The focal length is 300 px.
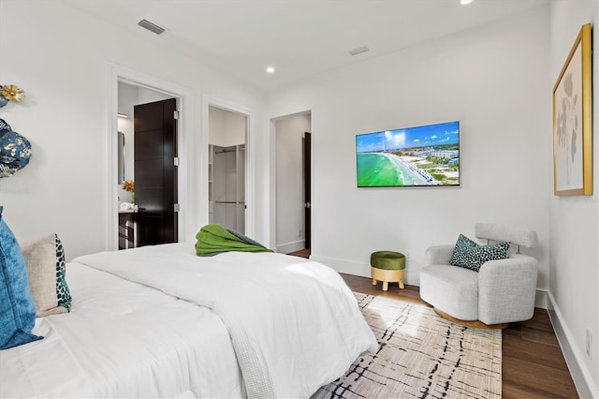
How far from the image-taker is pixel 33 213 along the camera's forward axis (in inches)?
99.6

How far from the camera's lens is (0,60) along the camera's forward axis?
2377 mm

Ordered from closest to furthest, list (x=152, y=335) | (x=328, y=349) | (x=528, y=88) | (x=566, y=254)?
(x=152, y=335), (x=328, y=349), (x=566, y=254), (x=528, y=88)

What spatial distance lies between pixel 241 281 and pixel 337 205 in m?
2.93

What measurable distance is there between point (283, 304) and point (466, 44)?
3.42 meters

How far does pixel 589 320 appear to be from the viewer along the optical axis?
1525mm

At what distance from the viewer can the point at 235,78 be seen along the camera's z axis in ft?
14.5

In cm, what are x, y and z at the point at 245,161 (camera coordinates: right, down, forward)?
(-87, -61, 479)

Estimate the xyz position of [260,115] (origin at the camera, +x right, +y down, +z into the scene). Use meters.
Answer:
(-0.64, -1.39, 4.93)

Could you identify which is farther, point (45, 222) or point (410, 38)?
point (410, 38)

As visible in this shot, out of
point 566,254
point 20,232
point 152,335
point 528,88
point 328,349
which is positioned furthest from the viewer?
point 528,88

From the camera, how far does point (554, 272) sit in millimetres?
2555

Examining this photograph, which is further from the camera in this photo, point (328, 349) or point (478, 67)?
point (478, 67)

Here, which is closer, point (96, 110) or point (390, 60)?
point (96, 110)

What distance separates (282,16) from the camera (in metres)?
2.92

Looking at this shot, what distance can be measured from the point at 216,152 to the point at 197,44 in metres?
2.65

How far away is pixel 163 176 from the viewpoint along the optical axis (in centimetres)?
386

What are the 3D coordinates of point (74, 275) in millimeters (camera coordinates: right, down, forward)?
(-1313, 445, 1735)

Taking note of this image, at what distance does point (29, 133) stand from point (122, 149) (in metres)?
2.66

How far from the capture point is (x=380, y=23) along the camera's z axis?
121 inches

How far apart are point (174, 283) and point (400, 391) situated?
53.8 inches

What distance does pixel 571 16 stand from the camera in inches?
79.1

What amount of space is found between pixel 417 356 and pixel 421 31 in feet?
10.4
